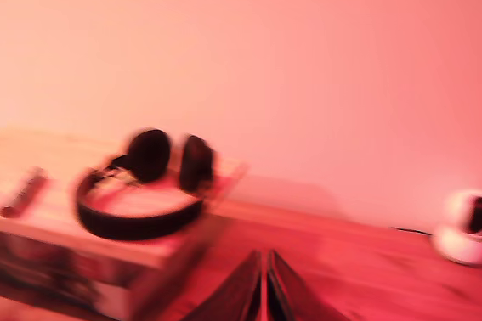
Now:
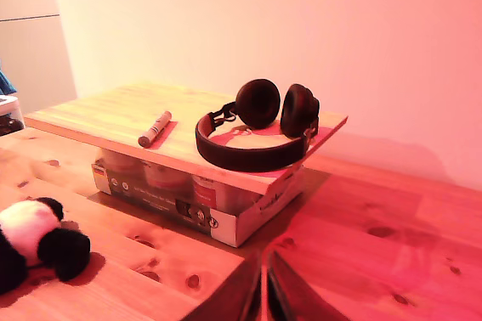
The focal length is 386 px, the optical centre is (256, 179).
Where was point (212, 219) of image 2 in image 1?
[97, 292]
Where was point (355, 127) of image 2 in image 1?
[255, 167]
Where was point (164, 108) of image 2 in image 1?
[34, 161]
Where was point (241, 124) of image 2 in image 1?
[132, 179]
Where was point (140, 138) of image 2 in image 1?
[3, 209]
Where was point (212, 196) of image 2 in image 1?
[95, 267]
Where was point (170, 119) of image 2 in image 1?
[42, 176]
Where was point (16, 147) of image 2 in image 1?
out of view
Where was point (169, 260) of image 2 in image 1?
out of view
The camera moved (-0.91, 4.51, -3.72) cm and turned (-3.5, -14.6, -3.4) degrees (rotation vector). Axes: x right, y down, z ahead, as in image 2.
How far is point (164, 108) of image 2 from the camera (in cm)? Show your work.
In image 1: (34, 161)
Lens distortion: small
Without the rotation = (34, 161) rotated by (3.5, 14.6, 3.4) degrees = (151, 131)
Disparity in y = 131 − 108 = 23 px
Pixels from centre = 131 − 179 = -48 px
Depth = (focal length × move down − pixels from centre × move ahead) / disparity = (386 × 4.51 − (-48) × (-3.72)) / 23 = (1740.86 − 178.56) / 23 = 1562.3 / 23 = 67.9 cm
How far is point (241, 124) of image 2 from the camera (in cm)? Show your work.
In image 1: (132, 179)
Lens distortion: small
Without the rotation = (132, 179) rotated by (3.5, 14.6, 3.4) degrees = (235, 152)
Disparity in y = 152 − 124 = 28 px
Pixels from centre = 152 − 179 = -27 px
Depth = (focal length × move down − pixels from centre × move ahead) / disparity = (386 × 4.51 − (-27) × (-3.72)) / 28 = (1740.86 − 100.44) / 28 = 1640.42 / 28 = 58.6 cm
